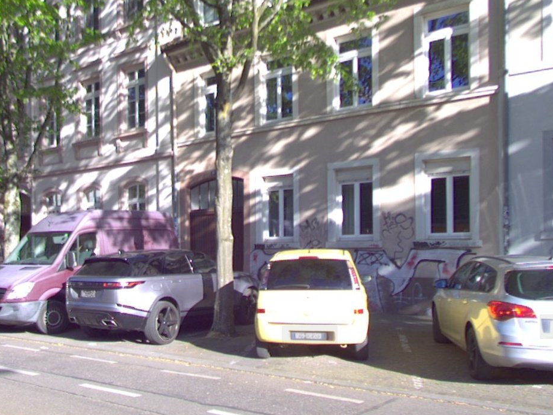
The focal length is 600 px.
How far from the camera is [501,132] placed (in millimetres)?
13241

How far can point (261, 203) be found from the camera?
16.3 metres

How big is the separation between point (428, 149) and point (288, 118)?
3.85 m

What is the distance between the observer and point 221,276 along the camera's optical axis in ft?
36.1

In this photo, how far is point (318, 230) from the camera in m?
15.3

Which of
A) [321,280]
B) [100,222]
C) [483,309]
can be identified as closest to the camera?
[483,309]

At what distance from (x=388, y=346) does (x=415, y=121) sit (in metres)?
6.10

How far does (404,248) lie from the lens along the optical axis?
1418cm

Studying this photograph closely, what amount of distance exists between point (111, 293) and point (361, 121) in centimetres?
775

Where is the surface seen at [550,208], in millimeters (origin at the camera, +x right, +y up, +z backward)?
(5282, -52, -12639)

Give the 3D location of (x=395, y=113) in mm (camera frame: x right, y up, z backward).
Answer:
(2663, 2082, -14439)

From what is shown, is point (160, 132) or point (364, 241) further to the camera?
point (160, 132)

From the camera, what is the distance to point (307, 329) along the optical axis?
8.73 metres

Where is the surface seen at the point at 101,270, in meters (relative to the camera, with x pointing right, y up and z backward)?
(-3.10, -1.08, -10.24)

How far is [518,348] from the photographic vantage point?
6.86 metres

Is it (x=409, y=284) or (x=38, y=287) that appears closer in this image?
(x=38, y=287)

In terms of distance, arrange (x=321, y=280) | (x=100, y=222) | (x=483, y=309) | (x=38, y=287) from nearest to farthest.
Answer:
(x=483, y=309) < (x=321, y=280) < (x=38, y=287) < (x=100, y=222)

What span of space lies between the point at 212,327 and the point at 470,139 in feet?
22.3

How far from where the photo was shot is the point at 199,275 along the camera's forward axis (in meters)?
11.4

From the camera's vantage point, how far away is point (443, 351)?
30.1ft

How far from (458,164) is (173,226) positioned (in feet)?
22.2

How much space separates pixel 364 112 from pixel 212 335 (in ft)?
22.6

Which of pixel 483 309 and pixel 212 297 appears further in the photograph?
pixel 212 297
